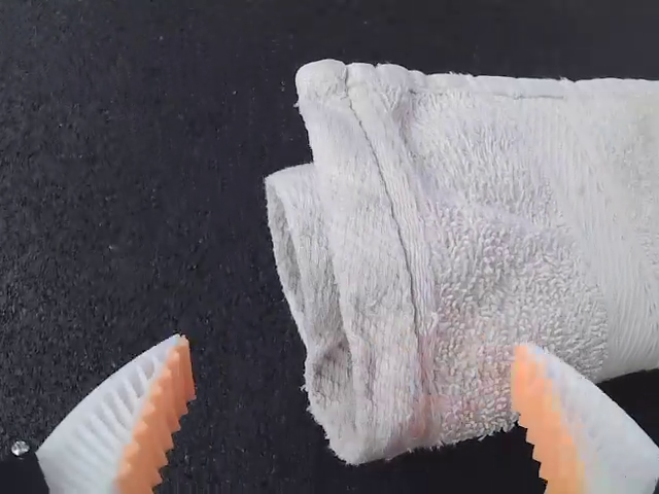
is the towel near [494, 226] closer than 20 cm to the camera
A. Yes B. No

A.

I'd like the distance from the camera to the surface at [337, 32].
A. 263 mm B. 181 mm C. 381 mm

B.

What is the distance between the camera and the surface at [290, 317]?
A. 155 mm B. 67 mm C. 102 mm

A.

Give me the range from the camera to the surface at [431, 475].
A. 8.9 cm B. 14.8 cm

B.

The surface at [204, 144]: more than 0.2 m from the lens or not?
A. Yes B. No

B.

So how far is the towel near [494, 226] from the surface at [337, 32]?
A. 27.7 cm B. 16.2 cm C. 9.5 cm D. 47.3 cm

C.

